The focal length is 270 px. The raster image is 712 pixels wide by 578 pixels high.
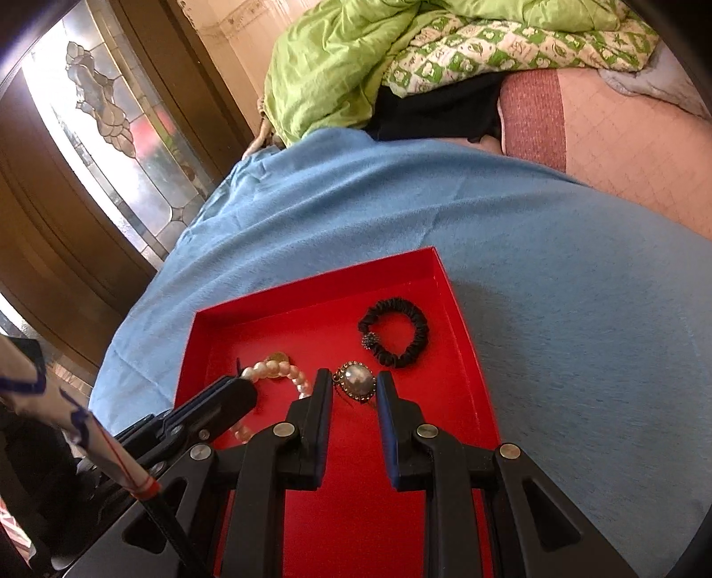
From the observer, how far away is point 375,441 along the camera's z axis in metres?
0.17

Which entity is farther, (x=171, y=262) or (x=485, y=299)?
(x=171, y=262)

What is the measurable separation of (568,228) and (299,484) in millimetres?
322

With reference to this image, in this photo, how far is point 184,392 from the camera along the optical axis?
0.657 feet

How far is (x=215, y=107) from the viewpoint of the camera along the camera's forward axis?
2.236ft

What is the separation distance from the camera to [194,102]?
61.1 centimetres

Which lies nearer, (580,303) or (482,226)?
(580,303)

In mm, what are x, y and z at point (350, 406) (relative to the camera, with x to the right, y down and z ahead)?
(-1, 71, 186)

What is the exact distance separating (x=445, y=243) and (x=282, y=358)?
188 mm

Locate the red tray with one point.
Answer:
(463, 351)

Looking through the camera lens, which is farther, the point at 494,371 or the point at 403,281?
the point at 403,281

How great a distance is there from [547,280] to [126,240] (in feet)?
3.16

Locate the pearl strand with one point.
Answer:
(285,371)

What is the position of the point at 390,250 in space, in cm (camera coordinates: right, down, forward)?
(3.9, -5.7, 27.0)

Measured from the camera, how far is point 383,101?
1.292 ft

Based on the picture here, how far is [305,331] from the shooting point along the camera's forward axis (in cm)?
23.5

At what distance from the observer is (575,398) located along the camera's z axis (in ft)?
0.44

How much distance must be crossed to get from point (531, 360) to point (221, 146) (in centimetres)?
105.2

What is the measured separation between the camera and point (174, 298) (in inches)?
12.79

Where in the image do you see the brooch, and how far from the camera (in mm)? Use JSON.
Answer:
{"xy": [354, 380], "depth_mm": 119}
